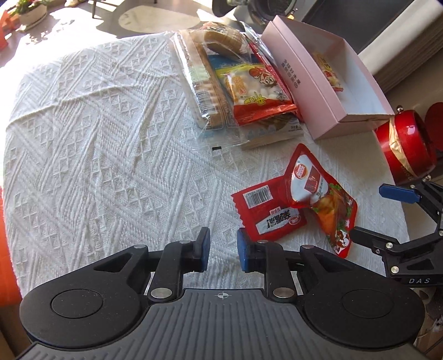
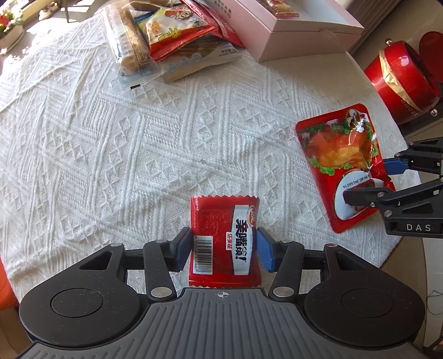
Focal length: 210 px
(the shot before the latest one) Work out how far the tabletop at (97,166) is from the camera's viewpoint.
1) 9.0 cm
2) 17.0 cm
2) 17.0 cm
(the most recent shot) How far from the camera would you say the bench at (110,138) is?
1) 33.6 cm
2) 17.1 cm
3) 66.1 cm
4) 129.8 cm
2) 17.1 cm
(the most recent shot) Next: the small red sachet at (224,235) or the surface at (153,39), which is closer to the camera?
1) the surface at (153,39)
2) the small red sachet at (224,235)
2) the small red sachet at (224,235)
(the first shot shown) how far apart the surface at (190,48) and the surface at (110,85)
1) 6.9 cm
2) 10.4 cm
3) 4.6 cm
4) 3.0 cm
2) 10.4 cm
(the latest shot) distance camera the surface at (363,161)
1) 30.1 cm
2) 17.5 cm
2) 17.5 cm
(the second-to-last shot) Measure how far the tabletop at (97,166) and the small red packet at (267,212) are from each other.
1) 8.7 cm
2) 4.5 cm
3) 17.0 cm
3) 17.0 cm
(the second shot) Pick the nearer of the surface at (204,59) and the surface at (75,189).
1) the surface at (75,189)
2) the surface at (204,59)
1) the surface at (75,189)
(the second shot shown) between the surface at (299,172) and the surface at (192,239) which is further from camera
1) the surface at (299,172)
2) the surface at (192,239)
1) the surface at (299,172)
